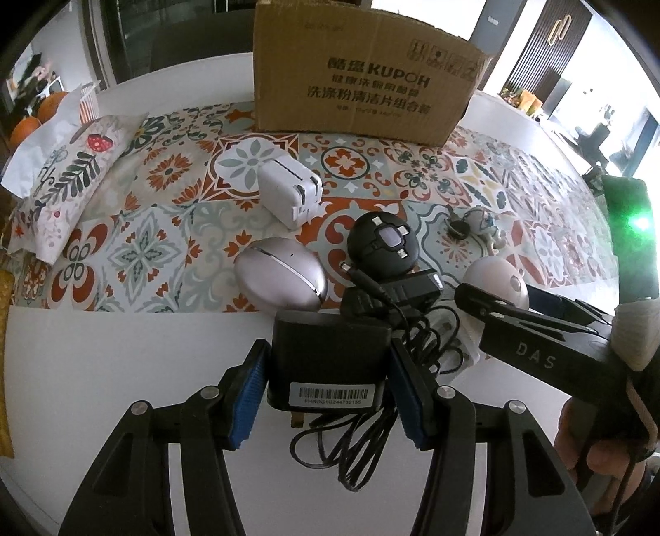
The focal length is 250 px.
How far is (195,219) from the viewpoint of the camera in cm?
19.3

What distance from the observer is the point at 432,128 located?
24.7cm

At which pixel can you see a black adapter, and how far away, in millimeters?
(330, 355), 101 millimeters

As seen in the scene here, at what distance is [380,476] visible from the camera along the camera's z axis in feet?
0.442

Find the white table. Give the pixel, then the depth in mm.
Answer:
(124,371), 136 mm

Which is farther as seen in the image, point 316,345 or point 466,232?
point 466,232

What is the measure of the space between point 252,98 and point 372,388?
0.376m

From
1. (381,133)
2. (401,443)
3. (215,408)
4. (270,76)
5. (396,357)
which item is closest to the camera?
(215,408)

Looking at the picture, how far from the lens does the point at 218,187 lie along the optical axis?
209mm

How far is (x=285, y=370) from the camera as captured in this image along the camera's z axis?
0.098 metres

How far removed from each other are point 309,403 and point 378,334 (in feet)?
0.137

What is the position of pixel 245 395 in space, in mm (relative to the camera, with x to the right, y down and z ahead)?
(-28, 39, 77)

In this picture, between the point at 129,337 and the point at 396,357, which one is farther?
the point at 129,337

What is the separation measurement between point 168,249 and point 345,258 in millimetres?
146

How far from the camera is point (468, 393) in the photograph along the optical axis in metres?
0.165

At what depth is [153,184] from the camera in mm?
203

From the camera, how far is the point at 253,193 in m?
0.209

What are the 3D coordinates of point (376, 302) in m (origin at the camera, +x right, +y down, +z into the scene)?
(0.030, 0.013, 0.152)

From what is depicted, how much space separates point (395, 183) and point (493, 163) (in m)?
0.213

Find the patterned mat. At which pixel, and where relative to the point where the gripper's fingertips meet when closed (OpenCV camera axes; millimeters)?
(165,231), offset (-139, -77, 54)
